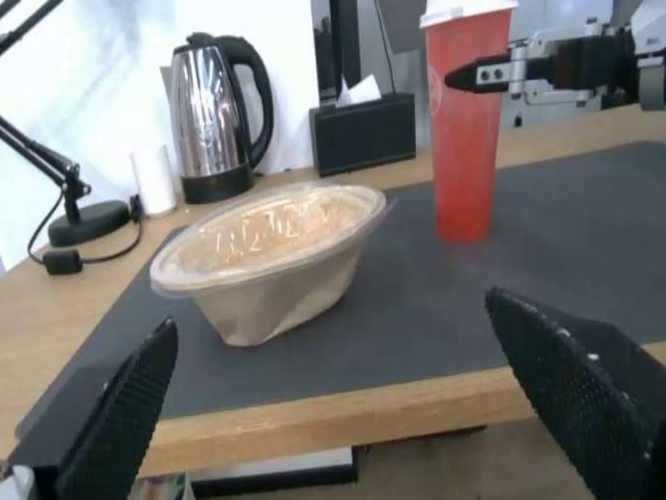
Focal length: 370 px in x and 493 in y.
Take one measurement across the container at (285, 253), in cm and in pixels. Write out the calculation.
Physical span: about 16.4 cm
Edge pixels: (194, 299), (385, 204)
Span in pixels = sqrt((385 - 194)^2 + (299 - 204)^2) = 213 px
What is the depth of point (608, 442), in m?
0.07
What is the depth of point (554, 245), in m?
0.37
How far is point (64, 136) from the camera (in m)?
0.87
